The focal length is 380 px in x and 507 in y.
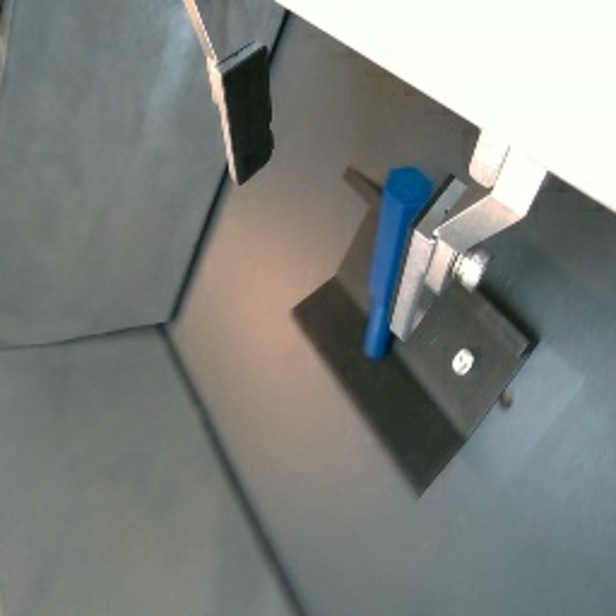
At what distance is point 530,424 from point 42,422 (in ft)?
1.40

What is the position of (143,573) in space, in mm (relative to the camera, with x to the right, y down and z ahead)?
(-132, 167, 311)

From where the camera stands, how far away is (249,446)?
33.7 centimetres

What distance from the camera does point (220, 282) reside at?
36.4 cm

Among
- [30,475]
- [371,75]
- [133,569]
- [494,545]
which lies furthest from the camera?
[30,475]

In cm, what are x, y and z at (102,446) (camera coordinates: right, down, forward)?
(-19.4, 10.1, 36.3)

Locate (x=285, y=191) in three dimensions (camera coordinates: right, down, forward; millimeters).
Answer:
(-13, -73, 315)

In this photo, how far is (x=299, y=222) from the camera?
0.30 metres

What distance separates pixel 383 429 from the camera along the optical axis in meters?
0.22

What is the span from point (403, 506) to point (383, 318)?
0.10 m

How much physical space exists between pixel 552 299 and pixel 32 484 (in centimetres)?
43.5

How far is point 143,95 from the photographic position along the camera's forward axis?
334 millimetres

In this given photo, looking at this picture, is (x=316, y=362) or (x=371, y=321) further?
(x=316, y=362)

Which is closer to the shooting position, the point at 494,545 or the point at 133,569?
the point at 494,545

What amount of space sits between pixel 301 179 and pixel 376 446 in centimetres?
16.5

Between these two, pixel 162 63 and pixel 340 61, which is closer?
pixel 340 61

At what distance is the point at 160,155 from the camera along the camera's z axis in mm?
350

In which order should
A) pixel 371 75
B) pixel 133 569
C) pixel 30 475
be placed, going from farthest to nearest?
pixel 30 475, pixel 133 569, pixel 371 75

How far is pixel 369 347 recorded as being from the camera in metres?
0.24

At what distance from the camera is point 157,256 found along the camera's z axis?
1.253 ft

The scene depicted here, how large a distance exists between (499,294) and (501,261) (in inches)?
0.57

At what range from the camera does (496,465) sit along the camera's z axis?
213 millimetres

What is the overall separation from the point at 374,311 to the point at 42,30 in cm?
33.7
